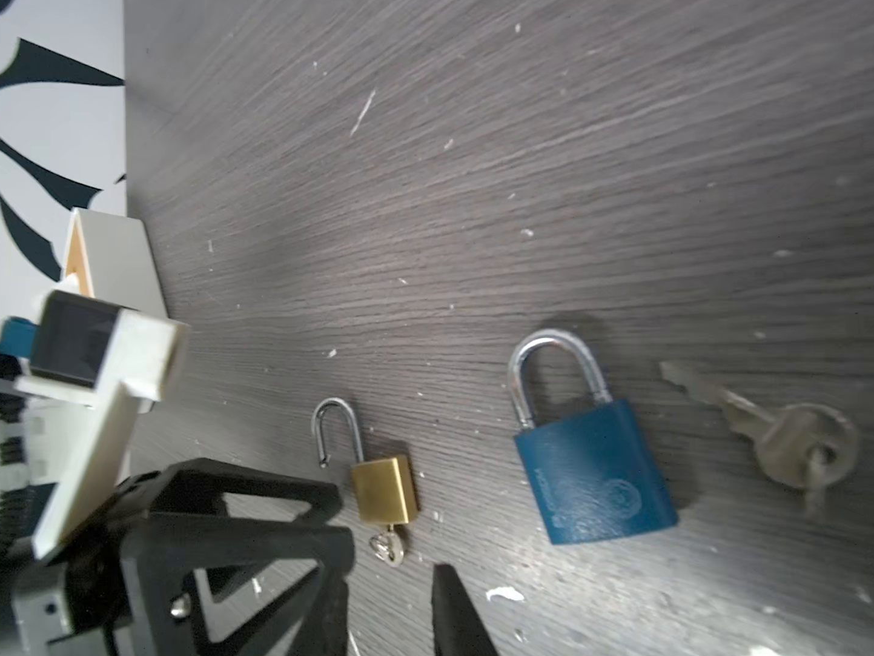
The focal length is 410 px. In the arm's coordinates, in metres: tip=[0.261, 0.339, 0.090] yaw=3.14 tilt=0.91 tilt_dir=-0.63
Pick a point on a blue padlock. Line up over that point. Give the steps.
Blue padlock: pixel (592, 471)
Where the gripper would land: (536, 504)
Offset right in the image ≈ 0.024 m
Offset up in the image ≈ 0.018 m
Image right, in the arm's axes = (cos(yaw), sin(yaw)) = (cos(3.14), sin(3.14)) = (-1.000, 0.002)
Image up, in the arm's axes = (-sin(yaw), cos(yaw)) = (-0.002, -1.000)
Move = offset right × image right + offset up × image up = 0.024 × (-1.000, 0.002) + 0.018 × (-0.002, -1.000) = (-0.024, -0.018) m
Target = tip + move = (0.261, 0.339) + (-0.024, -0.018) = (0.237, 0.321) m
Length of the move = √((-0.024)² + (-0.018)²) = 0.030 m
Already lined up (within 0.02 m)? 0.030 ≥ 0.02, so no
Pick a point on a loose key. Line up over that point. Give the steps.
Loose key: pixel (767, 438)
Where the gripper would land: (536, 504)
Offset right in the image ≈ 0.062 m
Offset up in the image ≈ 0.030 m
Image right, in the arm's axes = (cos(yaw), sin(yaw)) = (cos(3.14), sin(3.14)) = (-1.000, 0.002)
Image up, in the arm's axes = (-sin(yaw), cos(yaw)) = (-0.002, -1.000)
Move = offset right × image right + offset up × image up = 0.062 × (-1.000, 0.002) + 0.030 × (-0.002, -1.000) = (-0.062, -0.030) m
Target = tip + move = (0.261, 0.339) + (-0.062, -0.030) = (0.199, 0.309) m
Length of the move = √((-0.062)² + (-0.030)²) = 0.069 m
Already lined up (within 0.02 m)? 0.069 ≥ 0.02, so no
